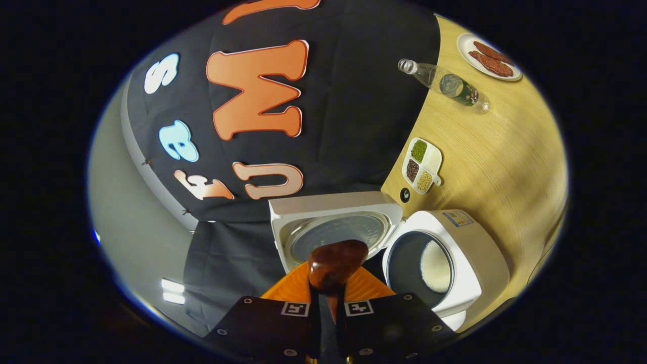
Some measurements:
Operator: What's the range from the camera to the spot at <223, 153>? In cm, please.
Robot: about 52.1 cm
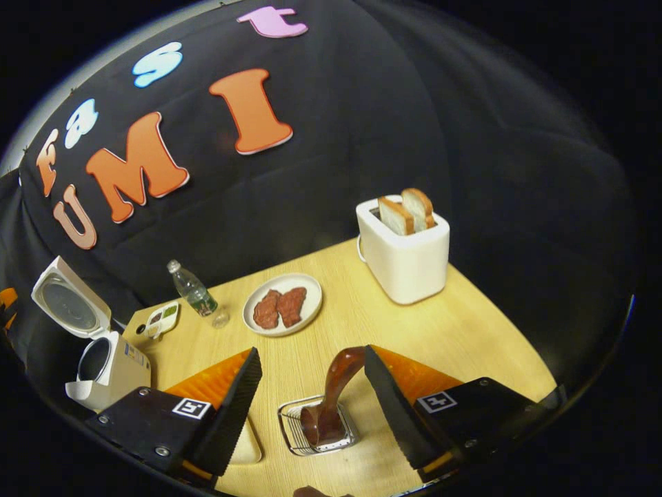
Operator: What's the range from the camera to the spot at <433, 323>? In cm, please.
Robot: about 33.4 cm
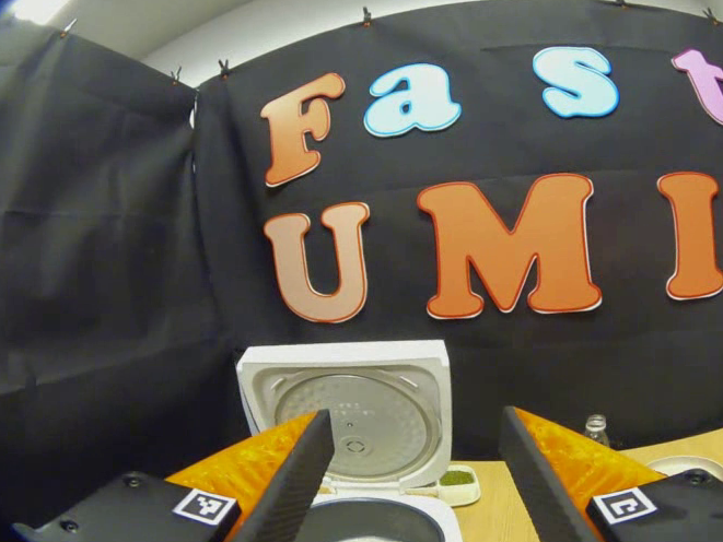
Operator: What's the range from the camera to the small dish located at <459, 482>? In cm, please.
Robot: about 55.8 cm
